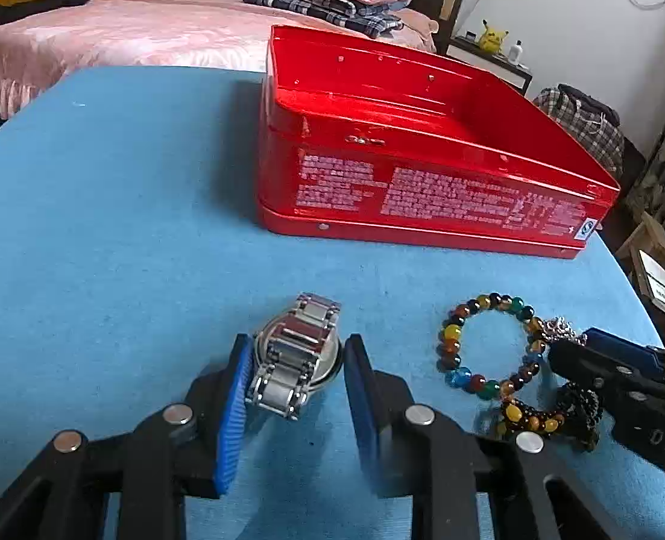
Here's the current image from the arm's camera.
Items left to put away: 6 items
- depth of the point at (x=456, y=35)
- Measured from the camera, the point at (x=456, y=35) is 1868 mm away.
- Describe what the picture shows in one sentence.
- Black gripper jaws with blue pads are around a silver metal watch on a blue surface, with a beaded bracelet and an open red tin nearby and a bed in the background.
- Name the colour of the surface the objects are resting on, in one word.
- Blue
- The silver metal watch seen at (x=297, y=356) closer than the point at (x=105, y=311)? Reply YES or NO.
- YES
- distance the silver metal watch seen at (x=297, y=356) and the point at (x=513, y=112)
- A string stretched from the silver metal watch seen at (x=297, y=356) to the point at (x=513, y=112) would measure 340 mm.
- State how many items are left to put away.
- 6 items
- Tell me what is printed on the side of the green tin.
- The tin is red, not green, and has small white text printed on its side.
